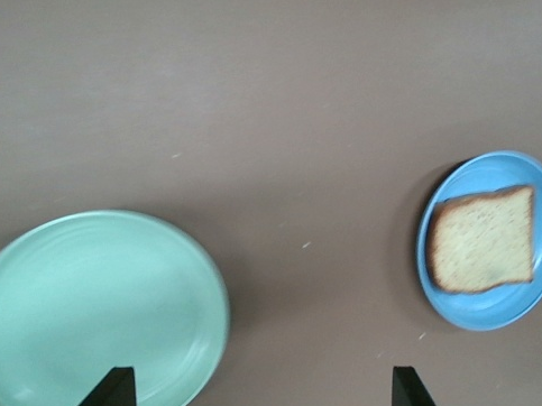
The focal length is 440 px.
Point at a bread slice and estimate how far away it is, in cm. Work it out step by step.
Location: (480, 245)
Edges: (481, 194), (481, 292)
Apparent size = 292 - 194 = 98 px
Actual size: about 10.8 cm
Distance = focal length * actual size / apparent size = 440 * 10.8 / 98 = 48.5 cm
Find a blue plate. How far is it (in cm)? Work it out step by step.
Location: (489, 310)
Edges: (462, 326), (520, 153)
Apparent size = sqrt((520 - 462)^2 + (326 - 153)^2) = 182 px
Actual size: about 20.3 cm
Distance = focal length * actual size / apparent size = 440 * 20.3 / 182 = 49.1 cm
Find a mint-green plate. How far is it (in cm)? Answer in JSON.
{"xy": [99, 291], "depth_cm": 37.0}
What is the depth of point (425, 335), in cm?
49.5
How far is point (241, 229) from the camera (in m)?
0.410
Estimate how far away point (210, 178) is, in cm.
39.4
